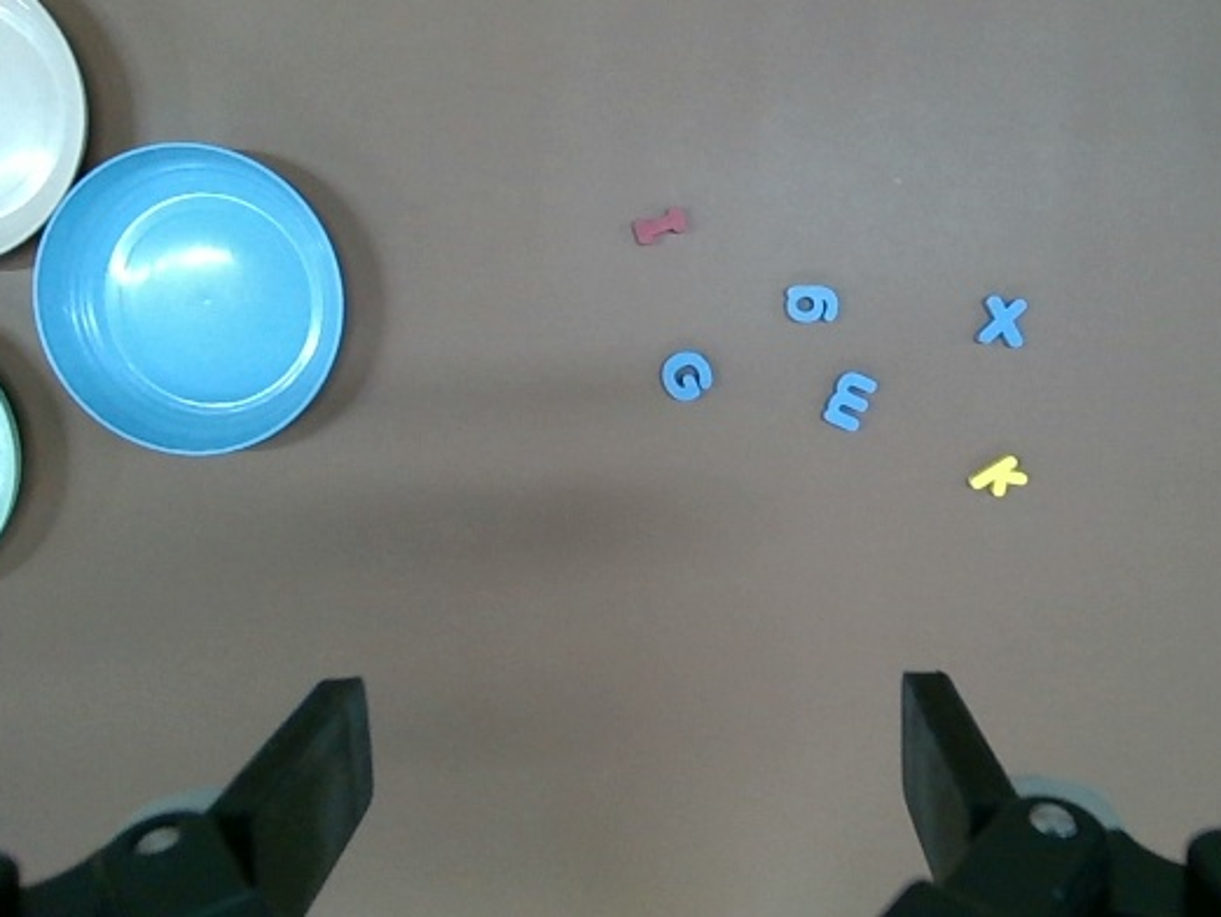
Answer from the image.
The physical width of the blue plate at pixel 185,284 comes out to 19.0 cm.
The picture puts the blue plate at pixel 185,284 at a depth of 58.3 cm.
